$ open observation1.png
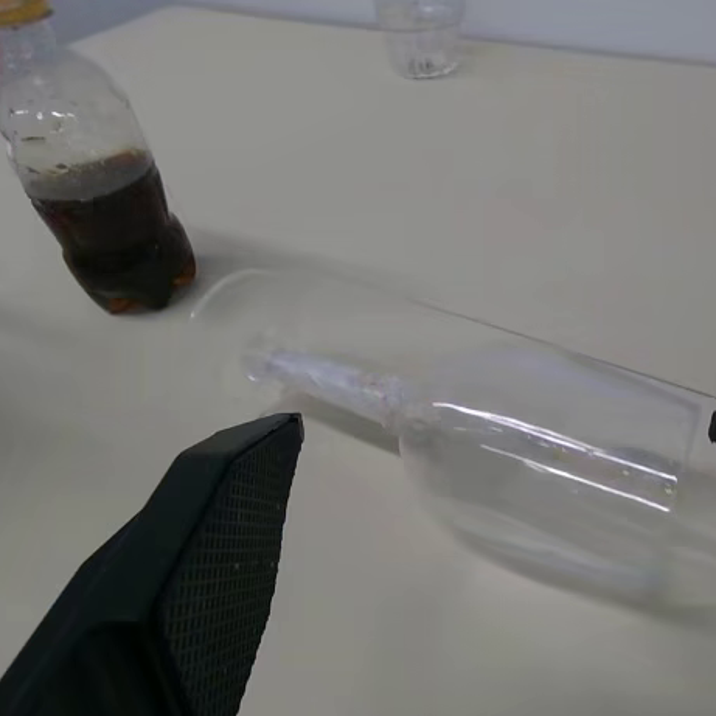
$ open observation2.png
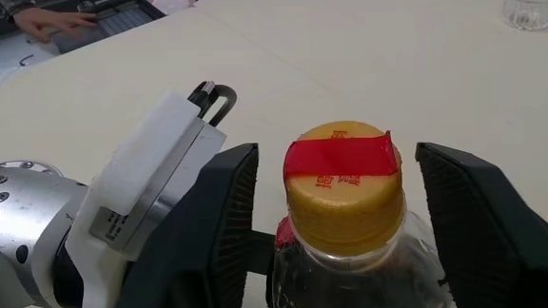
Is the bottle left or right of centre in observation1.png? left
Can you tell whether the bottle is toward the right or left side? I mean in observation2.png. right
